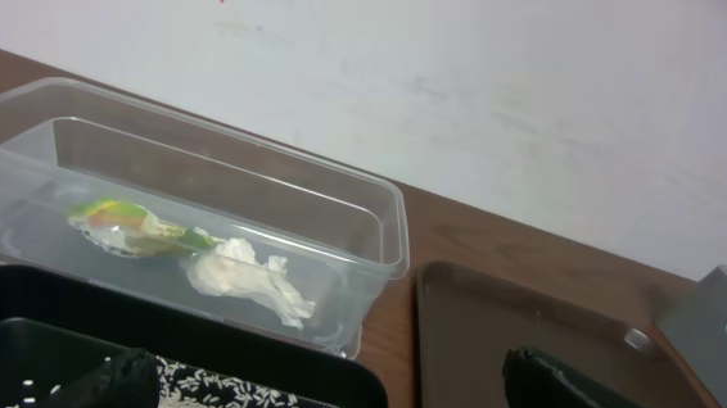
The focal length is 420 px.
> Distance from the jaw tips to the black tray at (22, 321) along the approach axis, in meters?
0.143m
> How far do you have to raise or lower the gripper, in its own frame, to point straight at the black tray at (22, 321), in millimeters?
down 107mm
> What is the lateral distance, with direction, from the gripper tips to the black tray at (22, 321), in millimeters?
left 202mm
